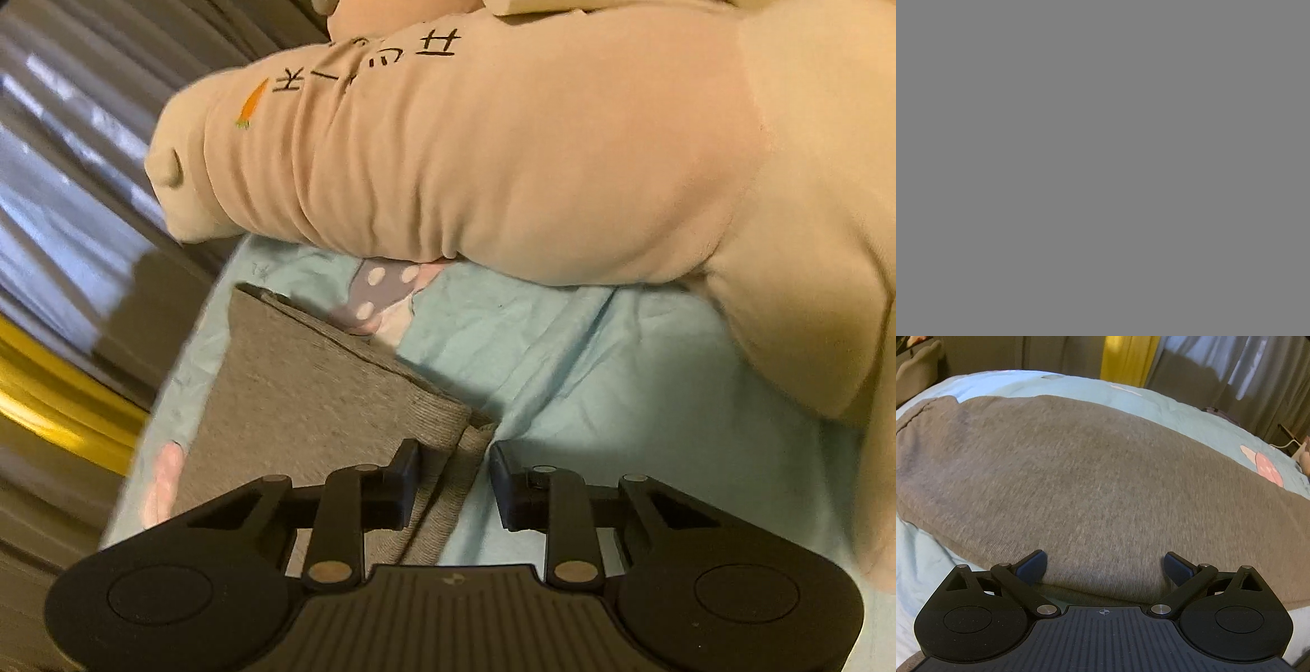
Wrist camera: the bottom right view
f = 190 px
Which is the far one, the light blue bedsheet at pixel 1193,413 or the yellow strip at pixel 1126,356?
the yellow strip
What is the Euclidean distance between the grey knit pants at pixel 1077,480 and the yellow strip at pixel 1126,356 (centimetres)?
about 106.6 cm
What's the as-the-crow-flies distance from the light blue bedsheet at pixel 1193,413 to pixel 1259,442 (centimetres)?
about 25.6 cm
